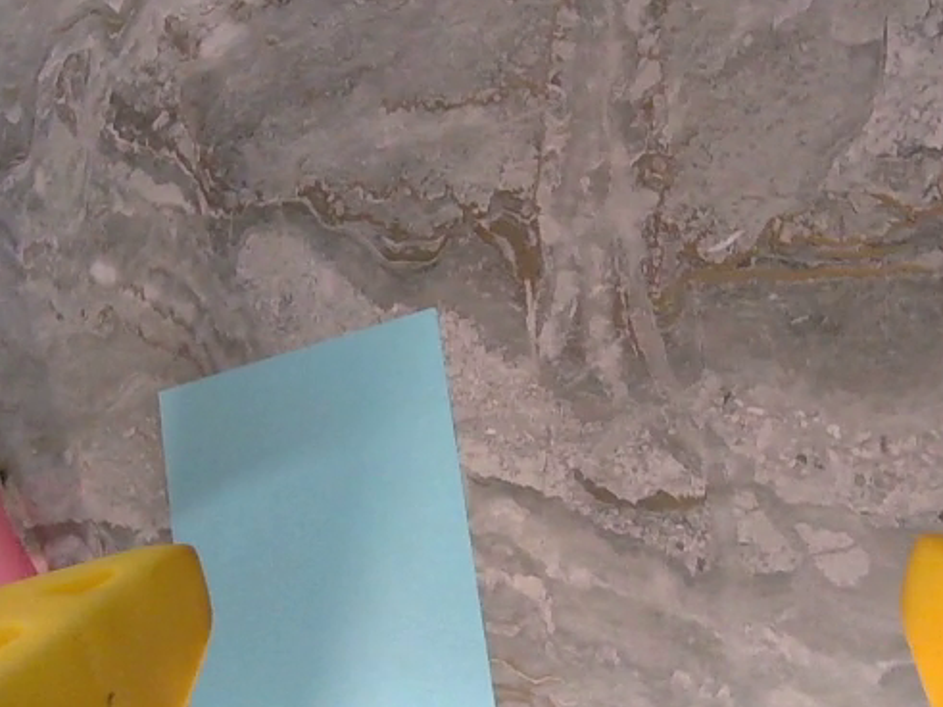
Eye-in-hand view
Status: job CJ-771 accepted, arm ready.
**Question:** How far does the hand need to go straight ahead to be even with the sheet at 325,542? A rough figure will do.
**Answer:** Around 15 centimeters.

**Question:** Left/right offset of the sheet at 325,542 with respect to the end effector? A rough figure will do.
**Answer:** Left by 8 centimeters.

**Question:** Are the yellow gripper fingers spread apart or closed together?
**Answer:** Spread apart

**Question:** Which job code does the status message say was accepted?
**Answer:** The accepted job code is CJ-771.

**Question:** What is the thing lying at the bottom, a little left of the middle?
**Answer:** A light blue sheet of paper

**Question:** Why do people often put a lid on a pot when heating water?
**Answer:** A lid keeps heat and steam in, so the water boils sooner.

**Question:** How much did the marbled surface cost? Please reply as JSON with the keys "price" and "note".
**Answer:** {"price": null, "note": "The photo can't show what the surface cost."}

